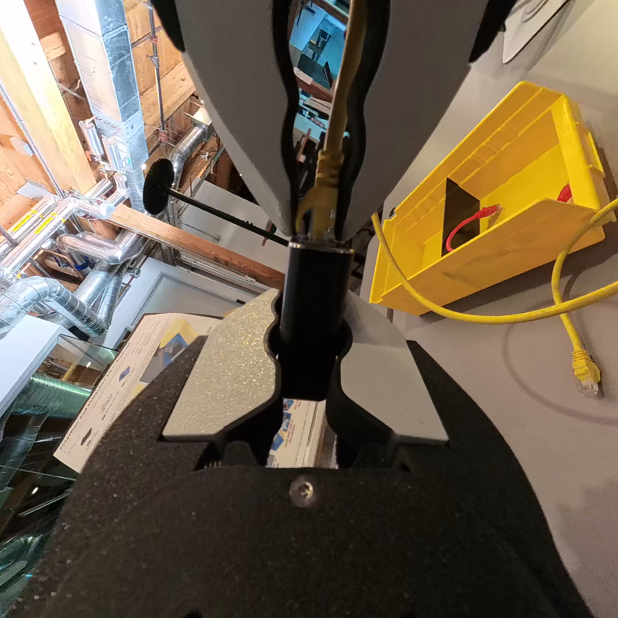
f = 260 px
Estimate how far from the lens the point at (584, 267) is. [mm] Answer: Approximately 273 mm.
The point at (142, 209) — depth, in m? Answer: That's 3.336 m.
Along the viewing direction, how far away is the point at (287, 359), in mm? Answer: About 94 mm from the camera.
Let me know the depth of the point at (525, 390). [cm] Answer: 27.9 cm, roughly.
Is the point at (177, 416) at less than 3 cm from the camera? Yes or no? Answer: no
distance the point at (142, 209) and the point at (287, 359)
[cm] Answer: Straight line: 409.8 cm.
